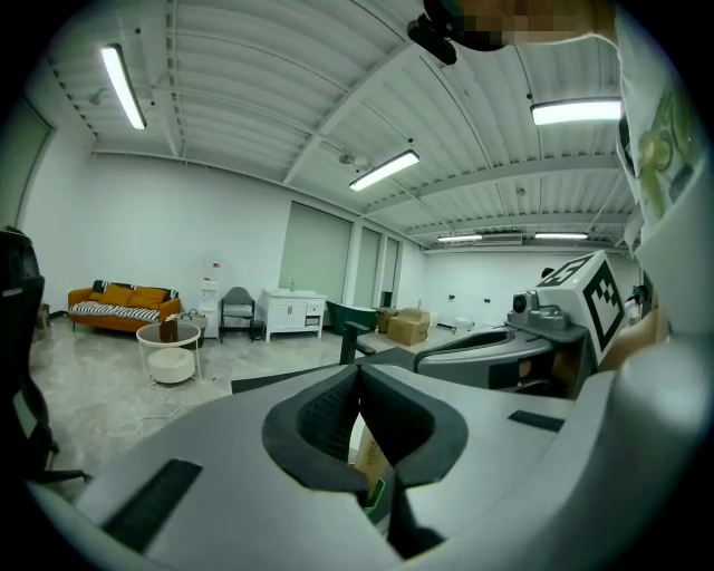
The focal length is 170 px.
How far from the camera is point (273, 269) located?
3154 mm

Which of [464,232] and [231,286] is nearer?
[231,286]

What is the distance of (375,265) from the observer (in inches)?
200.43

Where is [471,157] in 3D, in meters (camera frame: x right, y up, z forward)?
(1.674, 1.895, 1.872)

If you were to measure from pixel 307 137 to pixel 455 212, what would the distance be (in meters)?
3.65

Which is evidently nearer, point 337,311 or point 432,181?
point 432,181

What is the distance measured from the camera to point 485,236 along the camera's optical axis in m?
4.25

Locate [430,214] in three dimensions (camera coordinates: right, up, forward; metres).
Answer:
(1.889, 1.864, 4.076)

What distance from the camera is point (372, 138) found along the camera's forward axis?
6.337 feet

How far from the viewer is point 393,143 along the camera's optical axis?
77.22 inches

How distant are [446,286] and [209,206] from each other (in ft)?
22.79

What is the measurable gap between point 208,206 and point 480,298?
7407mm

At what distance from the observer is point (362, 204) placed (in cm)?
412.0

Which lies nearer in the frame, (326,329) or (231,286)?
(231,286)

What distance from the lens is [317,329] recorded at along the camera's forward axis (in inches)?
127.99

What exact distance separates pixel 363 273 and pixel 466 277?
3.60m

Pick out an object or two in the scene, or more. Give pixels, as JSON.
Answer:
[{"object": "card", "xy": [367, 457]}]

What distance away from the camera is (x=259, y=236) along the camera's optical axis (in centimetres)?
293.4
